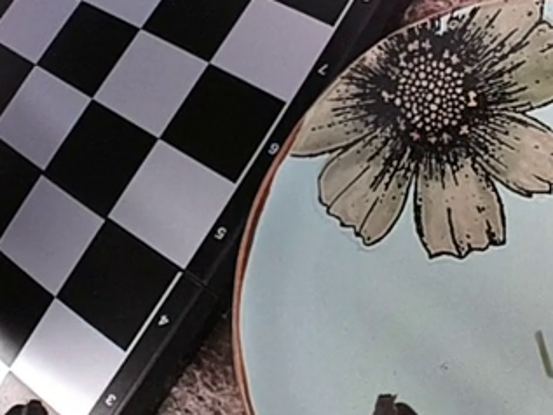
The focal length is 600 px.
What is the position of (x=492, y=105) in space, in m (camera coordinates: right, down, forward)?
(0.072, -0.032, 0.188)

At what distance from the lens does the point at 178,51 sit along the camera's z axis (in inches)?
8.02

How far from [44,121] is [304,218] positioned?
4.02 inches

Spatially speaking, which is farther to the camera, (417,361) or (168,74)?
(168,74)

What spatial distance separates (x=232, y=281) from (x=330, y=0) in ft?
0.332

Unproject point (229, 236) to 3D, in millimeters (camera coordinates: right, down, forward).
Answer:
(-15, 9, 187)

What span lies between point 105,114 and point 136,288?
0.206 ft

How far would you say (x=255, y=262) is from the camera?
0.177 m

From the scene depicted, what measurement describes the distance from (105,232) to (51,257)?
22 millimetres

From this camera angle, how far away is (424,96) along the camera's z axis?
190 millimetres

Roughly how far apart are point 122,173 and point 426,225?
0.332ft

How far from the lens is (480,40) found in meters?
0.186

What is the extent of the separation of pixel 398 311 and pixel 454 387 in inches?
1.18

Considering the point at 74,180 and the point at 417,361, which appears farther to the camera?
the point at 74,180

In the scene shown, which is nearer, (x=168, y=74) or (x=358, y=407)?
(x=358, y=407)

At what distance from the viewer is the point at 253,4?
8.01 inches

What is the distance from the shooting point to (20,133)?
20.7 centimetres

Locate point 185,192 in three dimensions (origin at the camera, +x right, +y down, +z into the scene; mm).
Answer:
(-29, -5, 192)

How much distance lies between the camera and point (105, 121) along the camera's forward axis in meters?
0.202

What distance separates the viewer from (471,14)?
183 mm

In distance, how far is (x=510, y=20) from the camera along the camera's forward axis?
0.600 ft
